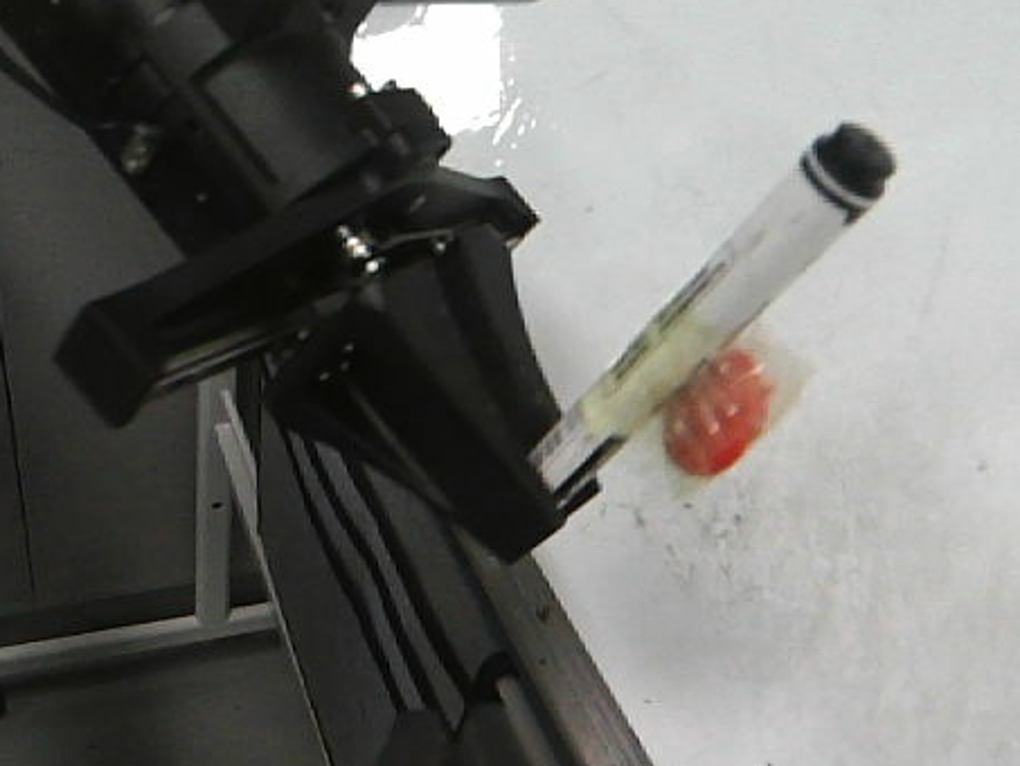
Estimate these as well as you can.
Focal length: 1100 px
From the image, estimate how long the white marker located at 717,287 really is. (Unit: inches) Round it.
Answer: 4
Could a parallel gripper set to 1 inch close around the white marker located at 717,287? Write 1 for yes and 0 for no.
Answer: 1
